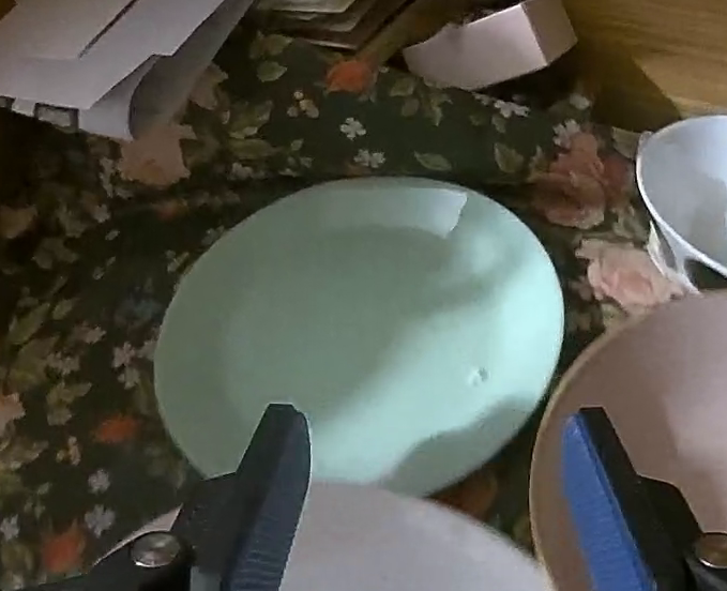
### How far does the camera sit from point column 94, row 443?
28.2 centimetres.

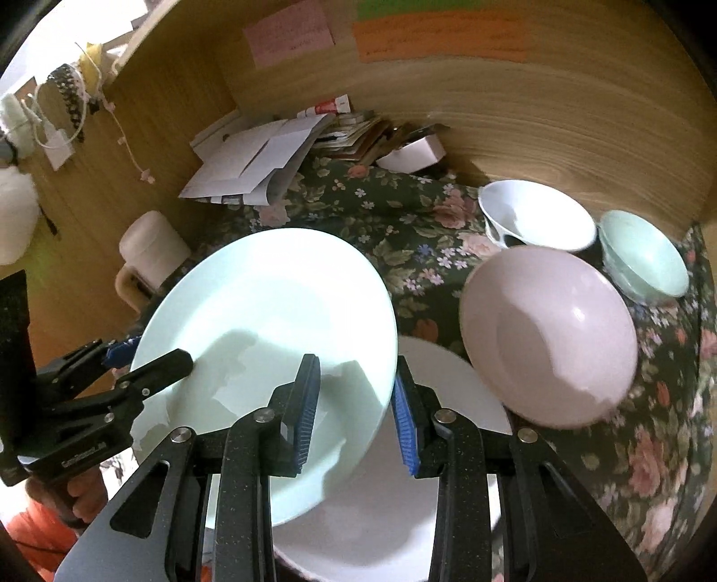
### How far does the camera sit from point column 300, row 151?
26.2 centimetres.

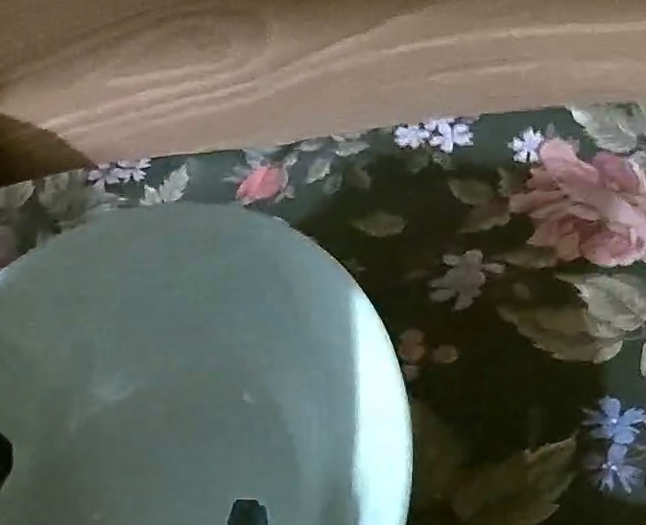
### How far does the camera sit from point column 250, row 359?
15.3 centimetres.

